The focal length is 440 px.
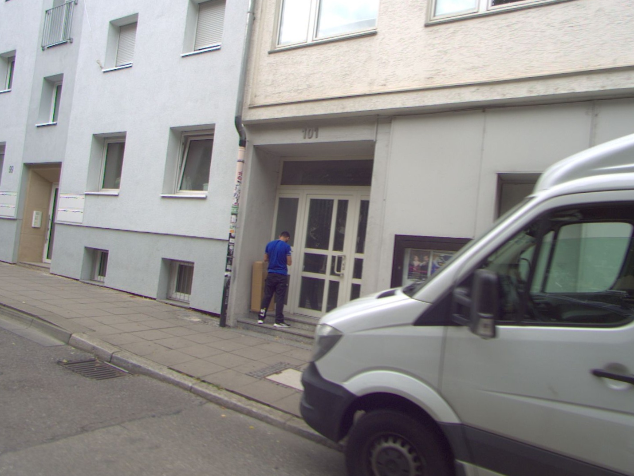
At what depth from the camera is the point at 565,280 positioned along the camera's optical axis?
234cm

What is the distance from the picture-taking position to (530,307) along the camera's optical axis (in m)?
2.42

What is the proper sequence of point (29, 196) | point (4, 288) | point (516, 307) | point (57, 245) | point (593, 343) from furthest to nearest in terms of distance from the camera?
point (29, 196)
point (57, 245)
point (4, 288)
point (516, 307)
point (593, 343)

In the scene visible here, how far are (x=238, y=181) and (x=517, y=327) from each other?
5.95 meters

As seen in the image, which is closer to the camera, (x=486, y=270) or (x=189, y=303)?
(x=486, y=270)

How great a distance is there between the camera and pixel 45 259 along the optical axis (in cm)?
1266

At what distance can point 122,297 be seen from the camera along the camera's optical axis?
913cm

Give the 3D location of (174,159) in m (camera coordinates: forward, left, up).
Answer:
(9.52, 3.08, 1.63)

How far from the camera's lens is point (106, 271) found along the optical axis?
9.99 m

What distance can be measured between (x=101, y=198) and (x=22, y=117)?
187 inches

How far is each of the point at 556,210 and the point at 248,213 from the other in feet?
19.5

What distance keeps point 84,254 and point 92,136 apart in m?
2.79

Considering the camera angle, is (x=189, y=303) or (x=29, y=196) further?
(x=29, y=196)

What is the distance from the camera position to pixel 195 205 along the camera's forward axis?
8.77 meters

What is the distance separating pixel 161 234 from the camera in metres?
9.24

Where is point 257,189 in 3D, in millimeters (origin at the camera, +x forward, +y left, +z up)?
(7924, 1073, 838)

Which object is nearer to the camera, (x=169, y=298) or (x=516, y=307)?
(x=516, y=307)

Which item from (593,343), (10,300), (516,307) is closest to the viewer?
(593,343)

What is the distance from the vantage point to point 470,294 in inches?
101

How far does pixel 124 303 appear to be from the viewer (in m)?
8.48

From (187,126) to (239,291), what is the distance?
12.0 feet

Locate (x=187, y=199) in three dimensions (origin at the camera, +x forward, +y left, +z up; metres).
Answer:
(8.90, 2.62, 0.74)

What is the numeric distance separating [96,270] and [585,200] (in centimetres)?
1097
